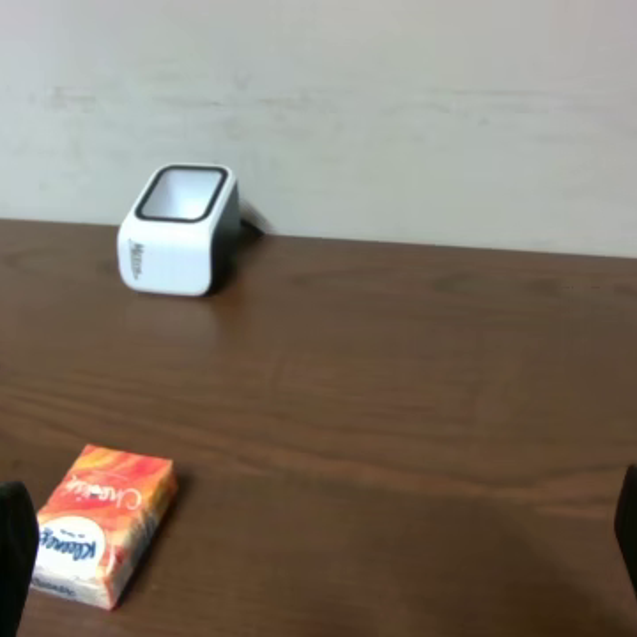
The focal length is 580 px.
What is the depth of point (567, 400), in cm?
38.3
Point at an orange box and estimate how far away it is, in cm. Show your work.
Pixel: (103, 510)
Edges: (50, 498), (145, 546)
Apparent size = √((145 - 50)² + (546 - 498)²) = 106 px
Actual size ≈ 5.2 cm
Distance from the camera = focal length · actual size / apparent size = 580 · 5.2 / 106 = 28.5 cm
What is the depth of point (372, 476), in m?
0.328
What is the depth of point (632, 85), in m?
0.498
